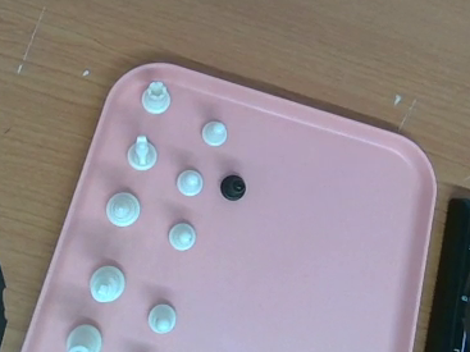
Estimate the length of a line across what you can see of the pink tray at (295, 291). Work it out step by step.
Physical size ≈ 22.3 cm
Edges: (63, 230), (413, 338)
Size in pixels = √((413 - 63)² + (338 - 230)²) = 366 px
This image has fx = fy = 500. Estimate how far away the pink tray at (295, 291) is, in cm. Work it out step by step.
Depth = focal length × physical size / size in pixels = 500 × 22.3 / 366 = 30.5 cm
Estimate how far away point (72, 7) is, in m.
0.325
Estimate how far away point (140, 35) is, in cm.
32.9
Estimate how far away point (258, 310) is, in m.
0.300
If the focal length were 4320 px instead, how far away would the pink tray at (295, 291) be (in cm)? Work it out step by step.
Depth = focal length × physical size / size in pixels = 4320 × 22.3 / 366 = 263.2 cm
